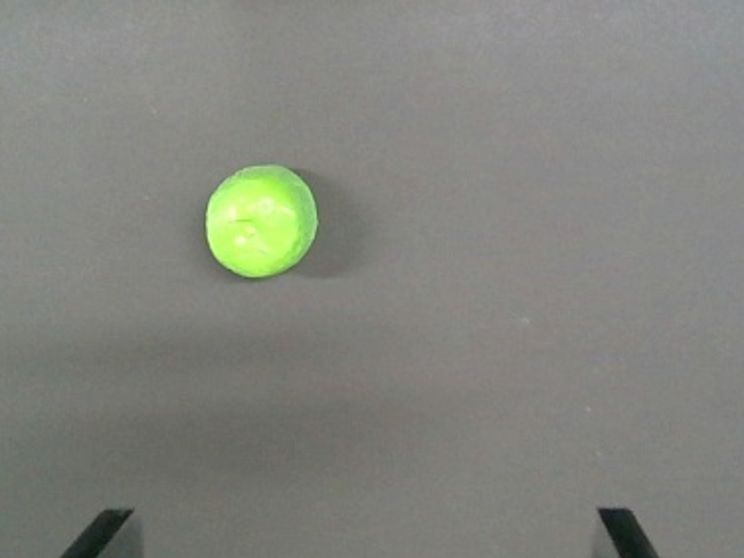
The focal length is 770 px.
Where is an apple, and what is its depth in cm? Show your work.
Pixel: (262, 220)
Opposite edges: (204, 221), (317, 221)
Size in pixels = 317 - 204 = 113 px
Physical size ≈ 7.5 cm
Distance = focal length × physical size / size in pixels = 770 × 7.5 / 113 = 51.1 cm
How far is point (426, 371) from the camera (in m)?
0.576
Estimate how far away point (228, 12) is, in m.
0.528
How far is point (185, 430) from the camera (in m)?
0.587
